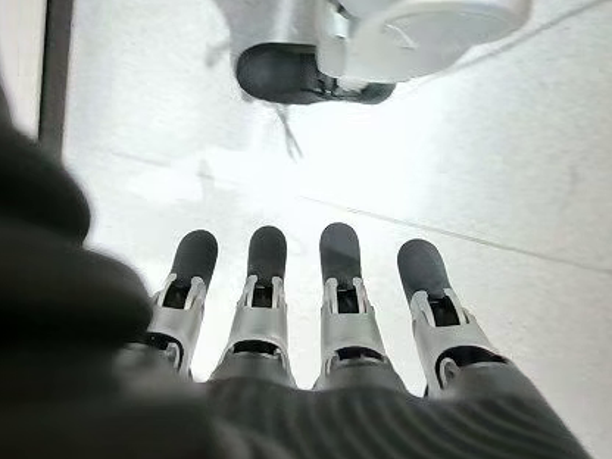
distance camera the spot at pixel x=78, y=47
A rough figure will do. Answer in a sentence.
The range from the camera to the spot at pixel x=78, y=47 is 501 millimeters.
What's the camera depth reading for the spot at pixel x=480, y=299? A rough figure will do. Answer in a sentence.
From where the picture was taken, the spot at pixel x=480, y=299 is about 590 millimeters away.
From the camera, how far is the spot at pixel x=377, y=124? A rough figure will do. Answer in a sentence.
The z-distance from the camera to the spot at pixel x=377, y=124 is 538 millimeters.
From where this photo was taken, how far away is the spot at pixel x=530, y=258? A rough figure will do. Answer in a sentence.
The range from the camera to the spot at pixel x=530, y=258 is 577 millimeters.
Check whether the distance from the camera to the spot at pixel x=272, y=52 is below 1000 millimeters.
Yes.
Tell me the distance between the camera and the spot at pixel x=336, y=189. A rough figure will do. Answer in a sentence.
From the viewpoint of this photo, the spot at pixel x=336, y=189 is 555 millimeters away.
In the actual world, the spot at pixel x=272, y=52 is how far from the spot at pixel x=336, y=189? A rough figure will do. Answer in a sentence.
The 3D distance between the spot at pixel x=272, y=52 and the spot at pixel x=336, y=189 comes to 177 millimeters.
